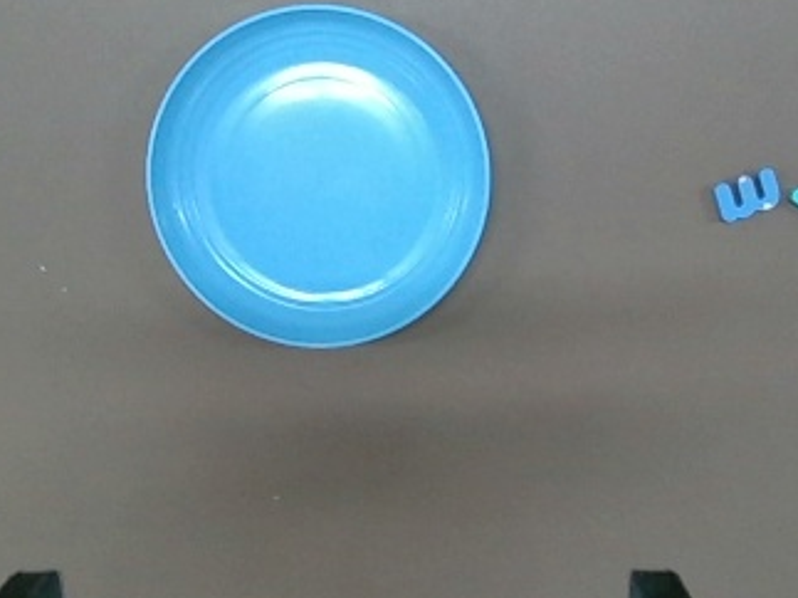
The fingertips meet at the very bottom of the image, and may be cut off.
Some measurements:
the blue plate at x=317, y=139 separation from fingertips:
0.417 m
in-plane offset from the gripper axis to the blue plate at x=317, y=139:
0.045 m left; 0.080 m up
